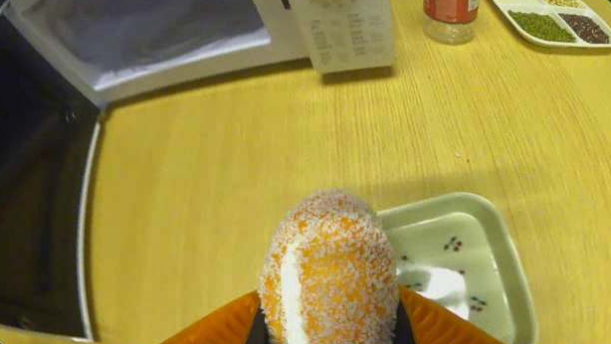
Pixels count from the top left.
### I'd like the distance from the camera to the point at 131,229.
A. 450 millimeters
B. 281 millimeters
B.

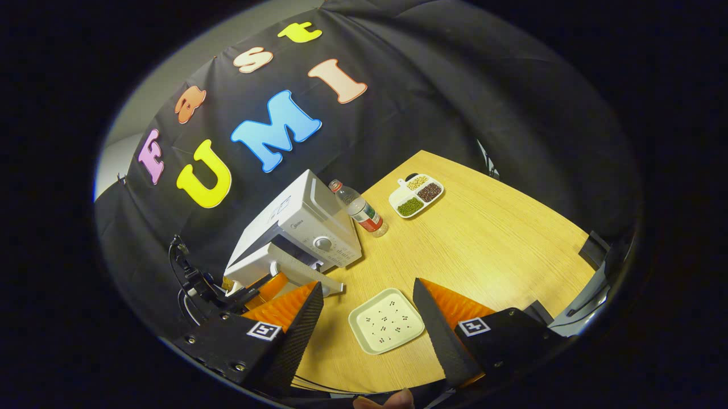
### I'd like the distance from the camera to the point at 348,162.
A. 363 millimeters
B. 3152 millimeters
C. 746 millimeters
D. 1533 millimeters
C.

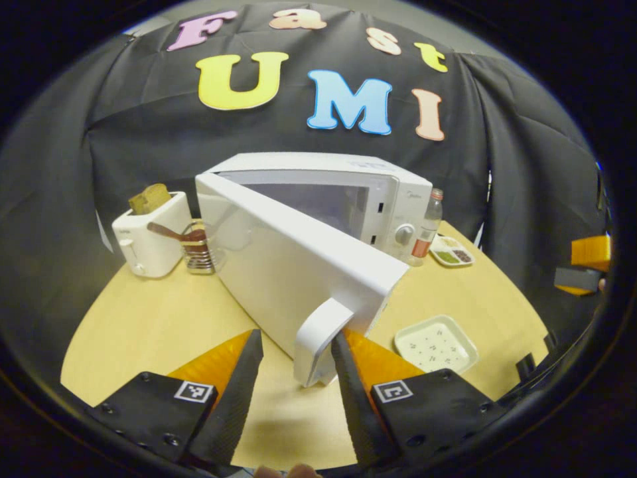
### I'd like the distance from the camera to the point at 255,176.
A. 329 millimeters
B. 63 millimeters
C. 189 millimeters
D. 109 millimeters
A.

